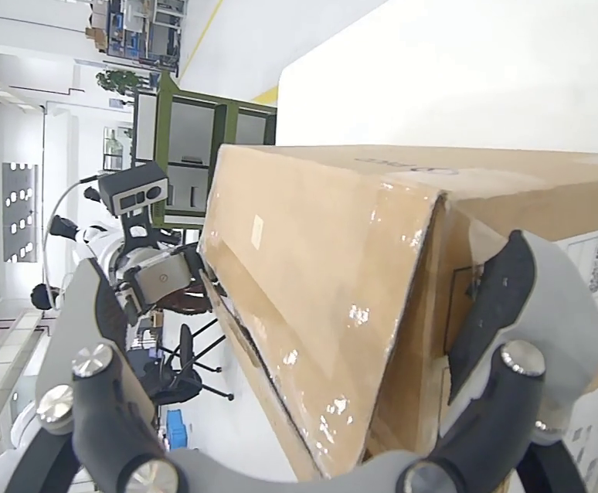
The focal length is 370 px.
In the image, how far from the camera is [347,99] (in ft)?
1.662

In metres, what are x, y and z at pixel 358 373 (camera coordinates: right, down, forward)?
(0.020, 0.044, 0.128)

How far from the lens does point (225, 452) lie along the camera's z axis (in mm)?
3318

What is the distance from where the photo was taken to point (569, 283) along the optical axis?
0.080 meters

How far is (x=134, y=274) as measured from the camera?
1.235 ft

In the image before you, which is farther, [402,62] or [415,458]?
[402,62]

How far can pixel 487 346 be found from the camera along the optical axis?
8.3 cm

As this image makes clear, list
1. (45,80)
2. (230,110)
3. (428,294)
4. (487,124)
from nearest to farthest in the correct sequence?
(428,294)
(487,124)
(230,110)
(45,80)

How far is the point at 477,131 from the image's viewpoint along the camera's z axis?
31.3 centimetres

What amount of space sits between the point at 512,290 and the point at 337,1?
205.3 centimetres

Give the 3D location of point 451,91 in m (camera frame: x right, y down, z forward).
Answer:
(0.142, -0.146, 0.339)

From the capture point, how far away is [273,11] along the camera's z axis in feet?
8.095

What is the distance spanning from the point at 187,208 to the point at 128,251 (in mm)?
1827

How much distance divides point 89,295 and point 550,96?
30.8cm

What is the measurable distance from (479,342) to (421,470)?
0.128 ft

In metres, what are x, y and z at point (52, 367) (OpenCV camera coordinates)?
(-0.058, 0.028, 0.086)

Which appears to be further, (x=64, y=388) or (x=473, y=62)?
(x=473, y=62)

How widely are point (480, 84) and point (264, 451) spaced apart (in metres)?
2.719

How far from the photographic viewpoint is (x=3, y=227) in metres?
5.657

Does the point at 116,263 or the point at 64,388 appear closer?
the point at 64,388

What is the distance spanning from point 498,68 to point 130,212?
37.3cm

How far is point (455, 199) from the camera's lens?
10.4cm

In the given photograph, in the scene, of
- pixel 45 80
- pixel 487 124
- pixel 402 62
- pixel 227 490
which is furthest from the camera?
pixel 45 80
